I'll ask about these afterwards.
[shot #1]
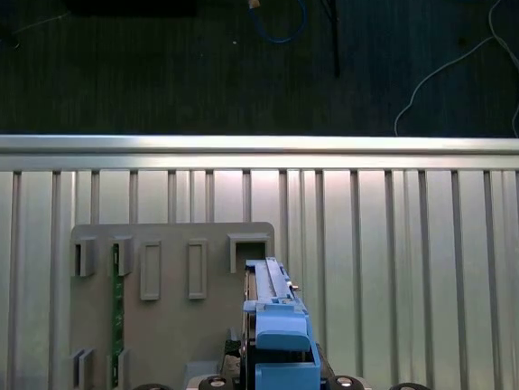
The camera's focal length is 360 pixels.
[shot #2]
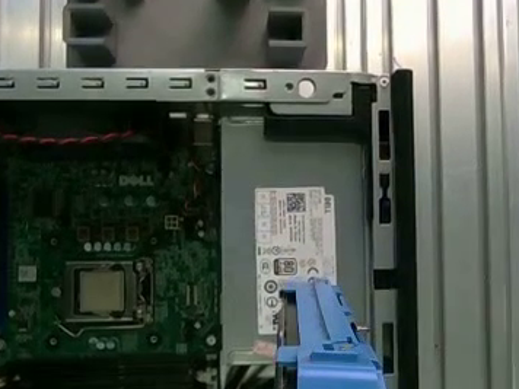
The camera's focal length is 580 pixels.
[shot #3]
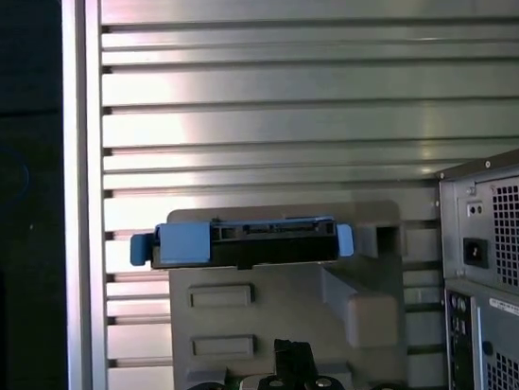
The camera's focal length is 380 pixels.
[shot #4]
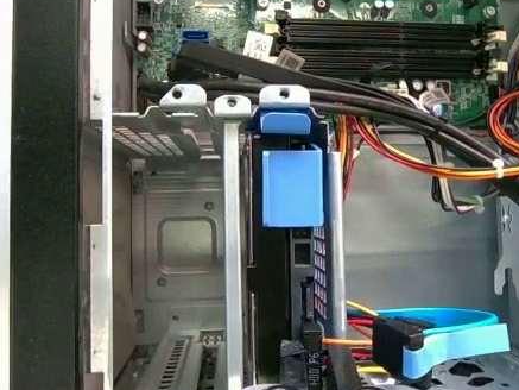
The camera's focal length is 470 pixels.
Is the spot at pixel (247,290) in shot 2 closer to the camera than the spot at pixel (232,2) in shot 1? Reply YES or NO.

YES

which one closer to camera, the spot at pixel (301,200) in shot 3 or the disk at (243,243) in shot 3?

disk at (243,243) in shot 3

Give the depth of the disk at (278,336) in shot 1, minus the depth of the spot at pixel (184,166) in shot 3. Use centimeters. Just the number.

-25.0

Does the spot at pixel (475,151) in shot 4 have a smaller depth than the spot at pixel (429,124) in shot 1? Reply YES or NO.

YES

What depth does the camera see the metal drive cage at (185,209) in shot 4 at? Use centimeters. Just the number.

30.9

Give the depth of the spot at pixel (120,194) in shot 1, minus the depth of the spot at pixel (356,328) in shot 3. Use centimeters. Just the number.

16.2

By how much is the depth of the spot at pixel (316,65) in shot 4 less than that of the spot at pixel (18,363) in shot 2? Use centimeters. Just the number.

13.7

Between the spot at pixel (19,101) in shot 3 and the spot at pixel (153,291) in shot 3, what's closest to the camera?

spot at pixel (153,291) in shot 3

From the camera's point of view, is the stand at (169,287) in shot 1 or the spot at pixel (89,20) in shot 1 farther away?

spot at pixel (89,20) in shot 1

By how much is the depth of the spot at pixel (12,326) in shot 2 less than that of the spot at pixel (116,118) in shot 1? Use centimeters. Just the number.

71.8

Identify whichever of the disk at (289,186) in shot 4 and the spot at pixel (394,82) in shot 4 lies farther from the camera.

spot at pixel (394,82) in shot 4

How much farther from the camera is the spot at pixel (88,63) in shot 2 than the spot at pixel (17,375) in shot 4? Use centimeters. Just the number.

31.5

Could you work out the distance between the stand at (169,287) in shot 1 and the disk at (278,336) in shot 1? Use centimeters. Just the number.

26.9

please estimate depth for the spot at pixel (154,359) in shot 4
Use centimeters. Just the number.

25.3

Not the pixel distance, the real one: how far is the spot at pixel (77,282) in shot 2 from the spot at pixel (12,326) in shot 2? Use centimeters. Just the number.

5.9

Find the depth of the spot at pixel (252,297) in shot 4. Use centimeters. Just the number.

16.2

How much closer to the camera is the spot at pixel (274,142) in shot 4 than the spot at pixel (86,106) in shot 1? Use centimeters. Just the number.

98.9

